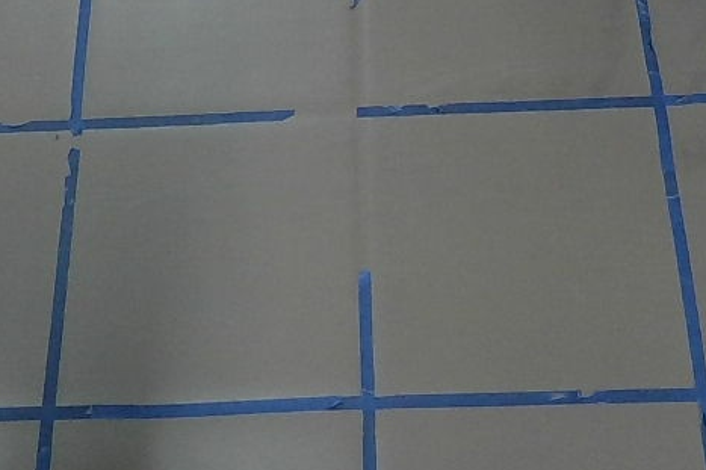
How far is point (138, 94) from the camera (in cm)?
90.5
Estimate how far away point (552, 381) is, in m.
0.787
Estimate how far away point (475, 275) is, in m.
0.825
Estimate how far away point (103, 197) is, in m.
0.866
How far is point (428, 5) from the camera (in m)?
0.922
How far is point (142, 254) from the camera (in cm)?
84.0
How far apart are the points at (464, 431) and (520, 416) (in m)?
0.043
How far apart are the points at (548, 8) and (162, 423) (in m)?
0.468
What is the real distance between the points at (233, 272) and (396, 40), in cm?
24.4
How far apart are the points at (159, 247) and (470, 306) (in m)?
0.249
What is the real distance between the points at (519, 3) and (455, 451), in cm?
38.1
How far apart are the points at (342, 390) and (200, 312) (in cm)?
12.7
